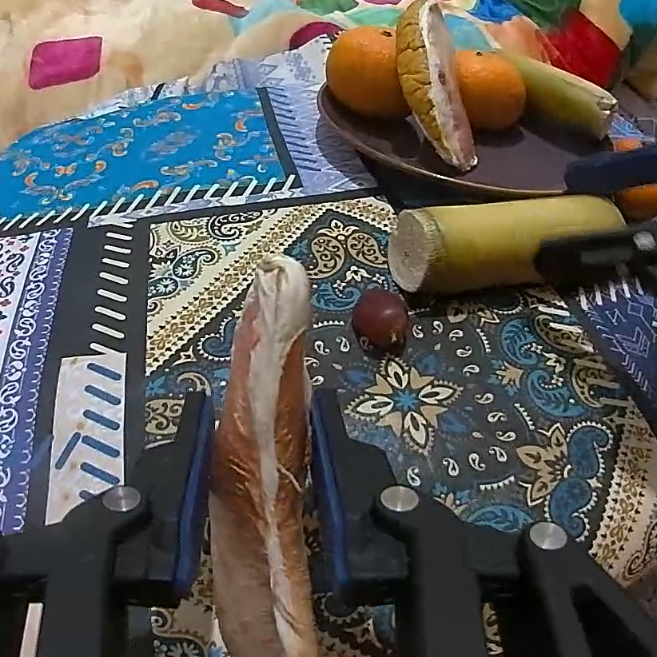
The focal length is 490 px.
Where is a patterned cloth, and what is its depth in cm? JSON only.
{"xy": [45, 45], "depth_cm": 51.7}
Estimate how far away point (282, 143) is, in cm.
28.4
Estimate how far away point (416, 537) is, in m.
0.067
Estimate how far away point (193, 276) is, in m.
0.206
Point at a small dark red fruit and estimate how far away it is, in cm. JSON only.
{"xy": [379, 323], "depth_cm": 16.9}
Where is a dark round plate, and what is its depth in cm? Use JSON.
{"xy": [525, 161], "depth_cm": 25.8}
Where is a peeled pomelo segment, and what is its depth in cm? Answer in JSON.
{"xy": [423, 41], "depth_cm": 22.6}
